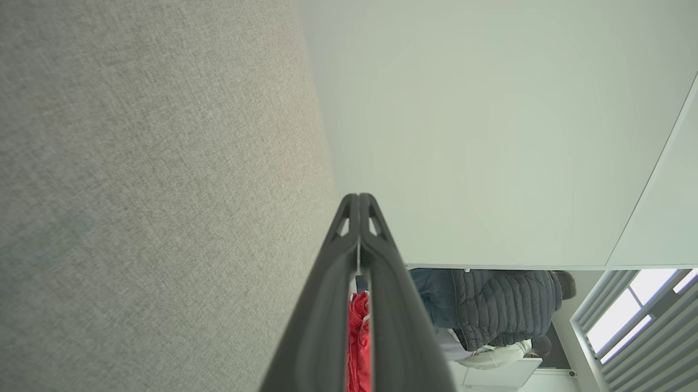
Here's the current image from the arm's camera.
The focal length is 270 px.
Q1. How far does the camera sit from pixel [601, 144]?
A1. Its depth is about 53.8cm.

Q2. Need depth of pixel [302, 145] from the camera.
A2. Looks like 30.2cm.

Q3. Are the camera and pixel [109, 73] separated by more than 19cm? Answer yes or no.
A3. no

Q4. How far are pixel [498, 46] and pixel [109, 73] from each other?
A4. Around 58.4cm, point to point.

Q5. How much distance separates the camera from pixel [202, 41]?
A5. Roughly 16.2cm from the viewpoint.

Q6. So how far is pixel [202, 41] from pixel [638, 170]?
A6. Looks like 86.2cm.

